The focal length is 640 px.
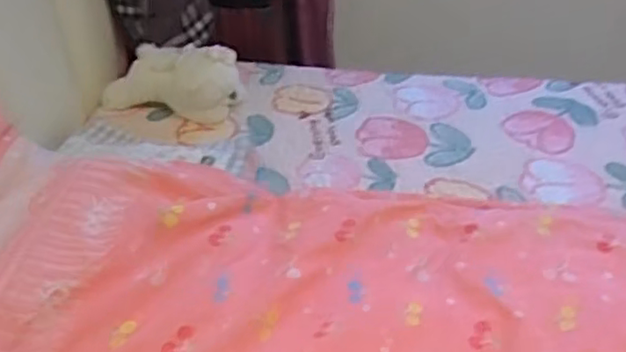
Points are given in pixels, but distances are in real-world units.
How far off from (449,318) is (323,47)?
110.3 centimetres

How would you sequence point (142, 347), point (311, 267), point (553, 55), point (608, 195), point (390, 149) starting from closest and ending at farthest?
point (142, 347)
point (311, 267)
point (608, 195)
point (390, 149)
point (553, 55)

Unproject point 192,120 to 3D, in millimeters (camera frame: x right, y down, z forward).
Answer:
(-263, -122, 1413)

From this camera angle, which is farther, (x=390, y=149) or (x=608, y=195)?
(x=390, y=149)

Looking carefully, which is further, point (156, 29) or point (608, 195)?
point (156, 29)

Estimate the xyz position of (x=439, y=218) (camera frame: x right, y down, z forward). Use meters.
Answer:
(0.205, 0.069, 1.048)

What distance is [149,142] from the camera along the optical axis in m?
1.31

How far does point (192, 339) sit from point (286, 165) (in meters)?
0.50

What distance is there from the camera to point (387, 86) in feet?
4.81

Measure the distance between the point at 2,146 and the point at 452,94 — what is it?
0.90 metres

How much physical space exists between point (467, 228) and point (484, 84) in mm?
548

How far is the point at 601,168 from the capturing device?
3.899ft

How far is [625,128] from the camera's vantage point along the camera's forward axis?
1273 mm

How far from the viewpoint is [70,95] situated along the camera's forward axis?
4.547 ft

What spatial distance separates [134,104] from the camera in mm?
1472

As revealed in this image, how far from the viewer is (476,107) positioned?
137.5 centimetres

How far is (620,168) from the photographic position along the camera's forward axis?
3.842 ft

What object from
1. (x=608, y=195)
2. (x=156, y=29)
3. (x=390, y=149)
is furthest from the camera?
(x=156, y=29)

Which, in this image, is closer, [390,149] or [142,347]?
[142,347]

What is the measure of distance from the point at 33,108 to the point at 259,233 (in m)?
0.58

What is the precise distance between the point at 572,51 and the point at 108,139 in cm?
171.7

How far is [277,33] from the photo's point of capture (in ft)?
5.54

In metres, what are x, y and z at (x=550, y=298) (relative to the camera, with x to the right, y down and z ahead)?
(0.331, 0.171, 0.897)
